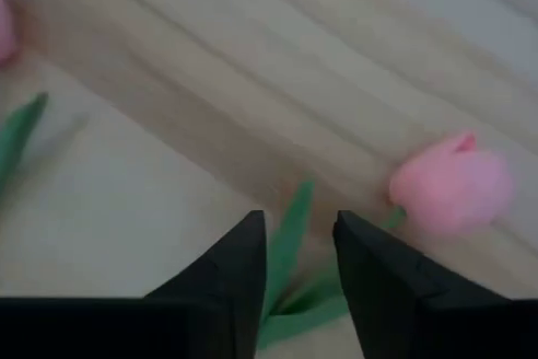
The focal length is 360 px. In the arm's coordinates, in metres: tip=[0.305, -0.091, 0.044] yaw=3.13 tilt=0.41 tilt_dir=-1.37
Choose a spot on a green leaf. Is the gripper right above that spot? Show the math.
Green leaf: pixel (289, 222)
Going straight down, the gripper lands at: (304, 208)
Error right in the image ≈ -0.007 m
Error up in the image ≈ -0.006 m
Image right, in the arm's axes = (cos(yaw), sin(yaw)) = (cos(3.13), sin(3.13)) = (-1.000, 0.012)
Image up, in the arm's axes = (-sin(yaw), cos(yaw)) = (-0.012, -1.000)
Move = error right · image right + error up · image up = -0.007 · (-1.000, 0.012) + (-0.006) · (-0.012, -1.000) = (0.007, 0.006) m
Goal = tip + move = (0.305, -0.091) + (0.007, 0.006) = (0.312, -0.085) m
Length of the move = √(0.007² + 0.006²) = 0.009 m
Lined up (within 0.02 m)? 0.009 < 0.02, so yes
